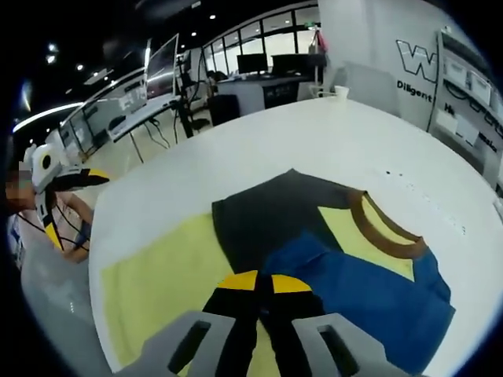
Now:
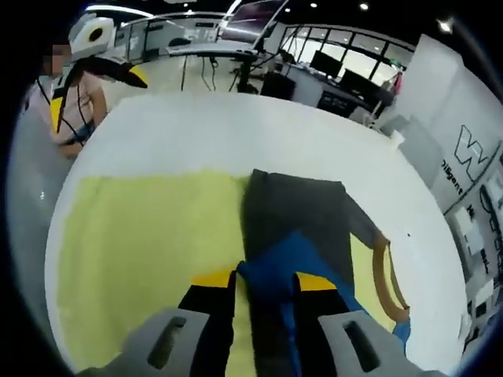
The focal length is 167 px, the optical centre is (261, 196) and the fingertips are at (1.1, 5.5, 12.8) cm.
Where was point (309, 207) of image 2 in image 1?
[268, 207]
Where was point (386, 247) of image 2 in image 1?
[363, 198]
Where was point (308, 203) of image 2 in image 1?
[266, 204]
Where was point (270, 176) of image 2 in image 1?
[226, 201]
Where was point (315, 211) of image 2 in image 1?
[275, 207]
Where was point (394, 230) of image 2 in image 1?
[368, 177]
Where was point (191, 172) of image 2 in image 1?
[173, 227]
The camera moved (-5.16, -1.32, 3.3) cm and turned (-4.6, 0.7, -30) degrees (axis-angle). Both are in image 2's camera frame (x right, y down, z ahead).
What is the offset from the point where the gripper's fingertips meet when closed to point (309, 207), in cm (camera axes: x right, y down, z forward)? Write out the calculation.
Match in image 1: (268, 207)
Lens distortion: small
Corrected for the turn = (268, 207) rotated by (4.6, -0.7, 30) degrees = (263, 196)
Shift in x = 263 − 309 = -46 px
Pixels from centre = 263 − 261 = 2 px
Depth = (focal length × move right − pixels from centre × move ahead) ÷ shift = (167 × (-5.16) − 2 × 3.3) ÷ (-46) = (-861.72 − 6.6) ÷ (-46) = -868.32 ÷ (-46) = 18.9 cm
Right of the camera ≈ 5.6 cm
Down from the camera ≈ 1.4 cm
Offset = (right, down, depth) − fingertips = (5.6, 1.4, 18.9) − (1.1, 5.5, 12.8) = (4.5, -4.1, 6.1) cm
Would closing now pinch that exact spot? no
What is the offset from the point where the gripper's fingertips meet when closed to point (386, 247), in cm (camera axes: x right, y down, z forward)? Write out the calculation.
Match in image 1: (363, 198)
Lens distortion: too large to triangulate
Depth by eye ≈ 18.2 cm
Right of the camera ≈ 18.0 cm
Down from the camera ≈ 7.4 cm
Offset = (right, down, depth) − fingertips = (18.0, 7.4, 18.2) − (1.1, 5.5, 12.8) = (16.9, 1.9, 5.4) cm
Would closing now pinch that exact spot? no
